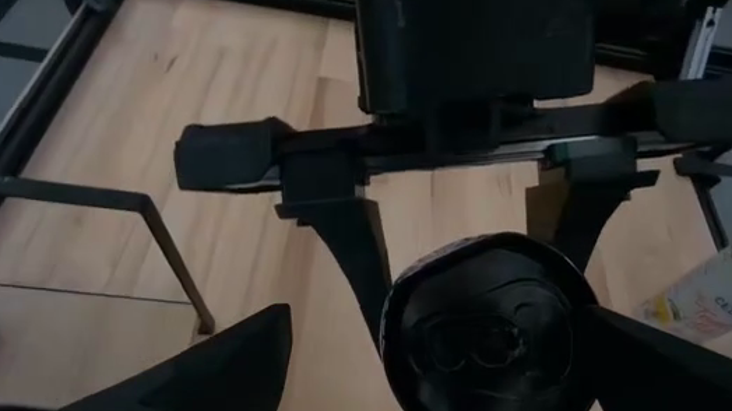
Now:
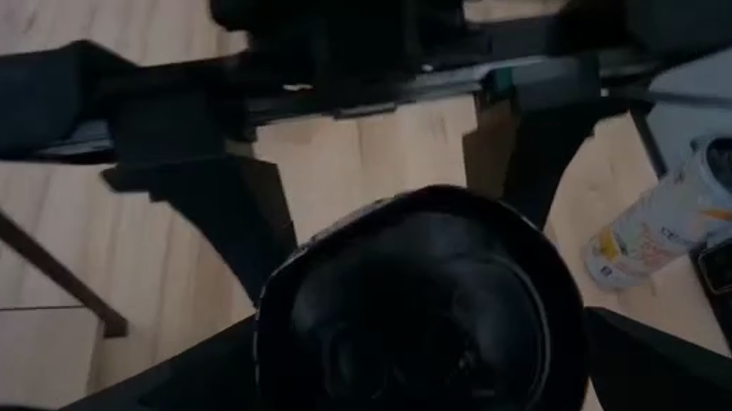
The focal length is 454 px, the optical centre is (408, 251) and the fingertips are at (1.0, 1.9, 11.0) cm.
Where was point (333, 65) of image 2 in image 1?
[439, 138]
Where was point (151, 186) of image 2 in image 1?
[300, 215]
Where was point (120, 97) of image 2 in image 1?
[290, 153]
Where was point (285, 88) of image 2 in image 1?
[399, 151]
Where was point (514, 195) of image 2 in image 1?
[562, 242]
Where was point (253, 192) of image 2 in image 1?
[371, 224]
